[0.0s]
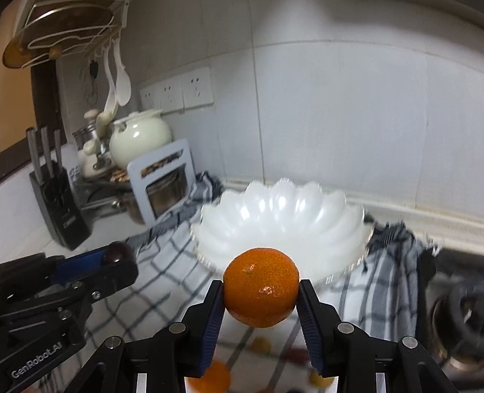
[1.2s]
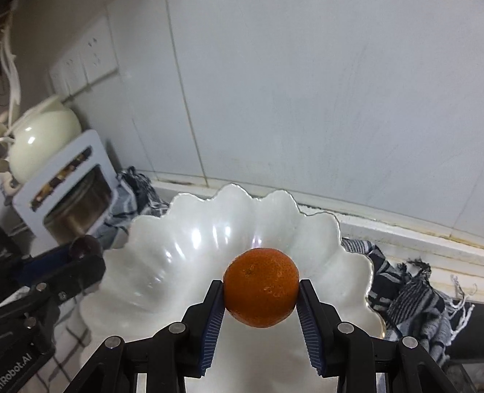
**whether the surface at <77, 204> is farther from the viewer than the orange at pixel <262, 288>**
yes

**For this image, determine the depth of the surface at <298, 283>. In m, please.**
0.107 m

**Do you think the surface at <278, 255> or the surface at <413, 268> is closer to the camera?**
the surface at <278, 255>

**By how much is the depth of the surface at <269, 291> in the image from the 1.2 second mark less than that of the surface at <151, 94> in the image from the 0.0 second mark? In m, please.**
0.450 m

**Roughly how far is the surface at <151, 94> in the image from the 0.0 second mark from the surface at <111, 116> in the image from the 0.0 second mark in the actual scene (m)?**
0.176 m

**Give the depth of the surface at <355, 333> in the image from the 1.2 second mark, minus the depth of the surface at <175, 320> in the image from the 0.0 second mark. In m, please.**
-0.204 m

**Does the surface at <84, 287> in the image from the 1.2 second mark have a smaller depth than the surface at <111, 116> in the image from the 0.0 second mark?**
yes

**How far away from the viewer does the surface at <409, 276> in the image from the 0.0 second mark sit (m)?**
0.220 m

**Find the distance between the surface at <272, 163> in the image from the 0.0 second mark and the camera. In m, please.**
0.490 m

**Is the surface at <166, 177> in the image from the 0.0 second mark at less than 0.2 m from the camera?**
no

